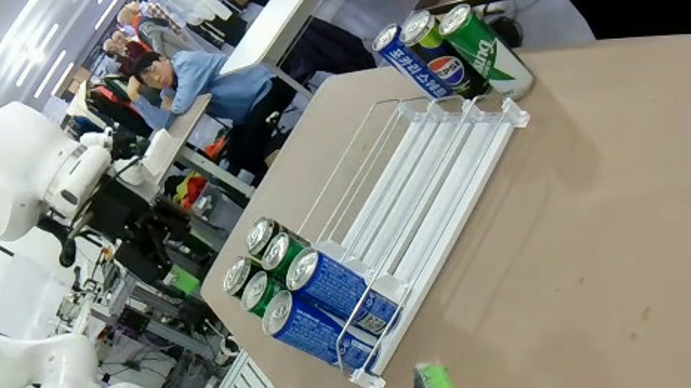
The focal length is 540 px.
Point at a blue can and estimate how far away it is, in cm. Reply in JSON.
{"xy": [323, 280], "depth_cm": 56.3}
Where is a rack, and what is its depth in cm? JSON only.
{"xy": [393, 228], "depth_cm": 72.1}
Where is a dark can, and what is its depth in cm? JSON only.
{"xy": [418, 31], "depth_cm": 65.0}
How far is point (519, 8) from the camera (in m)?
2.339
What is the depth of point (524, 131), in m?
0.605
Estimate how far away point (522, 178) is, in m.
0.569
